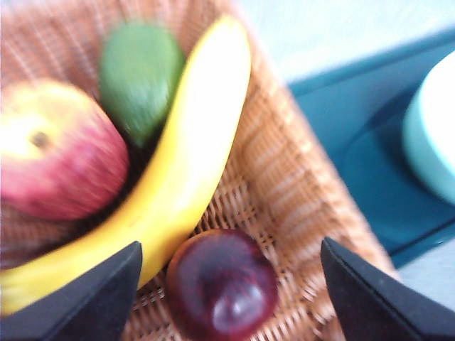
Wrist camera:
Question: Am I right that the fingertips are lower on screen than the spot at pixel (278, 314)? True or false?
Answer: False.

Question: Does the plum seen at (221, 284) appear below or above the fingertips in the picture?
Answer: Below.

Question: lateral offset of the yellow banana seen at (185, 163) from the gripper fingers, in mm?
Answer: left 29

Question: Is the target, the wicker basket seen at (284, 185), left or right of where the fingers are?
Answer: right

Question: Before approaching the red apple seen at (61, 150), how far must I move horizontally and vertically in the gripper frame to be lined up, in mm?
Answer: left 87 / up 23

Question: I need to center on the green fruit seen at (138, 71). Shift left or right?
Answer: left

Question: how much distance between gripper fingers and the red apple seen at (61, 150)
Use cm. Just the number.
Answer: 10.4

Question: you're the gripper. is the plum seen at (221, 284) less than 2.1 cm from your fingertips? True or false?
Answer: False.

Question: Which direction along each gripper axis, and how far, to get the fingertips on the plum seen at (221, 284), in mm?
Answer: left 6 / down 33 / forward 19

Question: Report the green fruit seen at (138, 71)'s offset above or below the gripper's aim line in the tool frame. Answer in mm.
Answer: up 59

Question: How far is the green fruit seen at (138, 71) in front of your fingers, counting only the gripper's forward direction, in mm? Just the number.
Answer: 103

